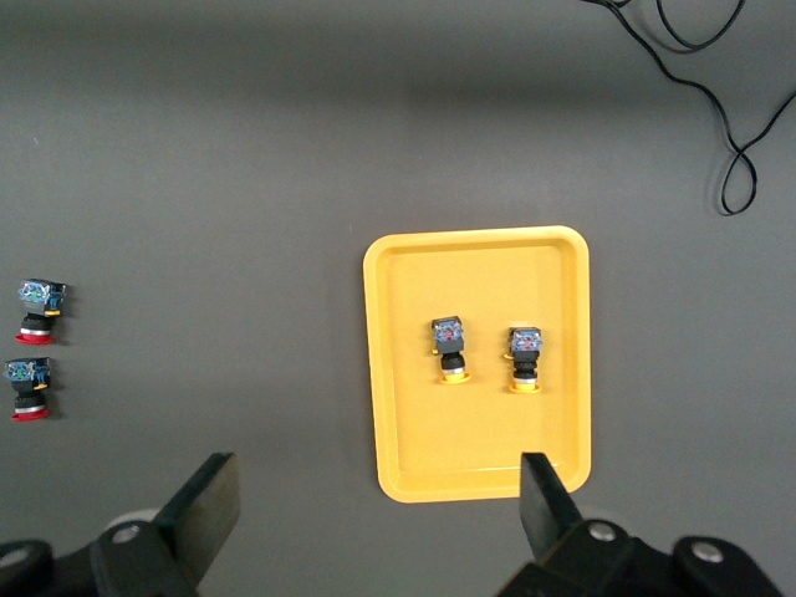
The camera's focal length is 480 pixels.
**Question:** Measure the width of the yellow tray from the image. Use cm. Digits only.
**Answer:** 26.4

